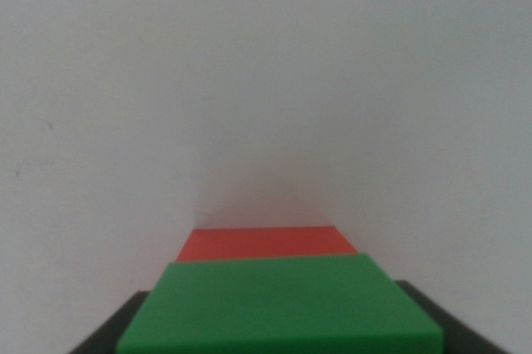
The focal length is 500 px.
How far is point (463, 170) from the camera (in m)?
0.175
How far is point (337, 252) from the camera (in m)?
0.161
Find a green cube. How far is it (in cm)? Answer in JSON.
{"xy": [287, 324], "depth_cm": 8.9}
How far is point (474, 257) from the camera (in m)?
0.180
